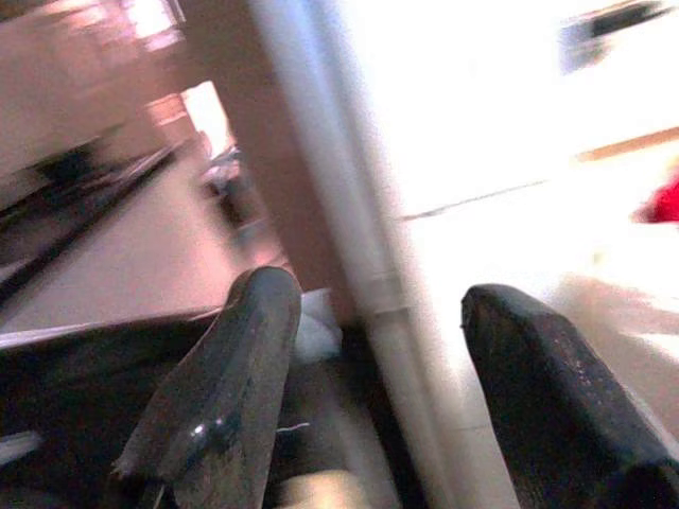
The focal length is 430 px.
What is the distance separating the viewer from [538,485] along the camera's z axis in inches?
2.71

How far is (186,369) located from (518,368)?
0.180ft

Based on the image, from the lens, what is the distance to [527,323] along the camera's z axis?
7.3 cm

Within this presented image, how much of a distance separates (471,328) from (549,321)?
3.1cm

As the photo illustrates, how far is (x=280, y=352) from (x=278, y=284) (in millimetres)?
15

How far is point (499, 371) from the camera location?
0.278 ft

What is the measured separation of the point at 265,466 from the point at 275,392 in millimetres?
12

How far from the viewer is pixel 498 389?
3.39 inches

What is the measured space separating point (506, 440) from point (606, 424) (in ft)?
0.095

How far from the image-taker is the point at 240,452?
63mm

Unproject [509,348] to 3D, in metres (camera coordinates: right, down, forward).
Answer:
(0.030, 0.017, 0.079)

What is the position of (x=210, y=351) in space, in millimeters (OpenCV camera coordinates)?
(-20, 15, 67)

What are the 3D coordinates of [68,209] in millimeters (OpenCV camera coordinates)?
(-546, -88, 855)

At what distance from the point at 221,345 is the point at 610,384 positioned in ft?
0.190

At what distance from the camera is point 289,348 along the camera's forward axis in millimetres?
89

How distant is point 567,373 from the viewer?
6.3cm

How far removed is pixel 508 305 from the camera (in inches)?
3.17

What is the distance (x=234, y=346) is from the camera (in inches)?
2.64
